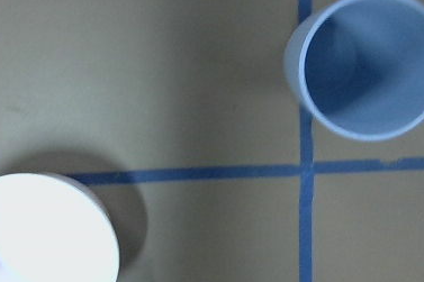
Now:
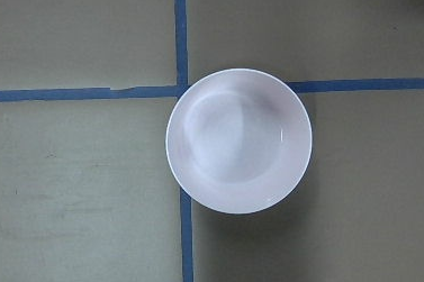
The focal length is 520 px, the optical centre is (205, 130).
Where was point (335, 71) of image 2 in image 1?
[165, 160]
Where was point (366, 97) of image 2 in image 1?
[204, 189]
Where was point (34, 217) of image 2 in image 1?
out of view
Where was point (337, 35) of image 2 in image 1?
[165, 118]
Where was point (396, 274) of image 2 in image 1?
out of view
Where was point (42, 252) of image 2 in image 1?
out of view
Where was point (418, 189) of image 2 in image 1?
out of view
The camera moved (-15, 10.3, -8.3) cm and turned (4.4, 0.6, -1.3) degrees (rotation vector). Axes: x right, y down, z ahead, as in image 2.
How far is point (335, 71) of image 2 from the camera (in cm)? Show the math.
Match in image 1: (165, 160)
Lens distortion: small
With the camera's turn undone = (165, 160) rotated by (-4.4, -0.6, 1.3) degrees = (158, 199)
Disparity in x = 158 − 335 = -177 px
Pixels from centre = 158 − 205 = -47 px
Depth = (focal length × move right − pixels from centre × move ahead) / disparity = (520 × (-15) − (-47) × (-8.3)) / (-177) = (-7800 − 390.1) / (-177) = -8190.1 / (-177) = 46.3 cm
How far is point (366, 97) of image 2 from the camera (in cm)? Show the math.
Match in image 1: (204, 189)
Lens distortion: small
With the camera's turn undone = (204, 189) rotated by (-4.4, -0.6, 1.3) degrees = (197, 230)
Disparity in x = 197 − 366 = -169 px
Pixels from centre = 197 − 205 = -8 px
Depth = (focal length × move right − pixels from centre × move ahead) / disparity = (520 × (-15) − (-8) × (-8.3)) / (-169) = (-7800 − 66.4) / (-169) = -7866.4 / (-169) = 46.5 cm
